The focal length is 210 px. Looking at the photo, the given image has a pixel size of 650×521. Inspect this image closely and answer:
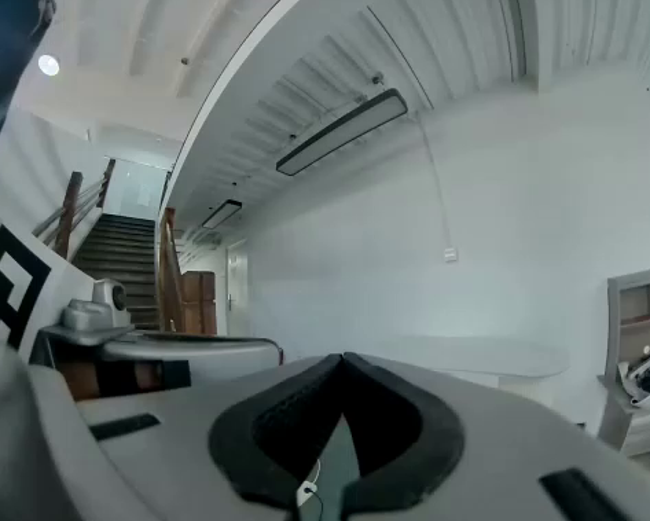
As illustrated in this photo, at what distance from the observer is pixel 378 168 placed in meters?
1.67

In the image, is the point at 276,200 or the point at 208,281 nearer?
the point at 208,281

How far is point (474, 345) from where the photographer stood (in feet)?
3.68

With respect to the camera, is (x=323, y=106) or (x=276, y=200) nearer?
(x=323, y=106)

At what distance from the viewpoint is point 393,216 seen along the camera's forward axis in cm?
157.2

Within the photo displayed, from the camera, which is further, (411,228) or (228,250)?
(228,250)

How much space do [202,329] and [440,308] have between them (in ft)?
4.80

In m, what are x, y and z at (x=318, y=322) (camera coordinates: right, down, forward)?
(-0.075, 0.636, 2.099)

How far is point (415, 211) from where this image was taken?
1447 mm

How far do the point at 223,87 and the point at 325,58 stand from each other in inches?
26.34

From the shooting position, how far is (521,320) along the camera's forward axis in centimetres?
93.1

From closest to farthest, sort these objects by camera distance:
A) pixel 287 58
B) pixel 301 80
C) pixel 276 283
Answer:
pixel 287 58 → pixel 301 80 → pixel 276 283

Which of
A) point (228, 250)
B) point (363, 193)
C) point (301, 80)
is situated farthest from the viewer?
point (228, 250)

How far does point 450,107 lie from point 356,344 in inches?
84.30

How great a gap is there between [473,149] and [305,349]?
2431mm

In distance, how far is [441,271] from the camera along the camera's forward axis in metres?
1.31

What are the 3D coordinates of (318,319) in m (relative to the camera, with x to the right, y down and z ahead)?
(-0.074, 0.607, 2.100)

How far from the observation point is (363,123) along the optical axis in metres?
1.17

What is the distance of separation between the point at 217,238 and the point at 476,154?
169.05 inches

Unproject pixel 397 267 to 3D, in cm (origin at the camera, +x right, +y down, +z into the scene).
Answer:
(55.9, 5.7, 153.8)

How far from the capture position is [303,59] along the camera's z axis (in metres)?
0.99

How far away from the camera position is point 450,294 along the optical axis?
4.140ft

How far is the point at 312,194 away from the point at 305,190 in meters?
0.14
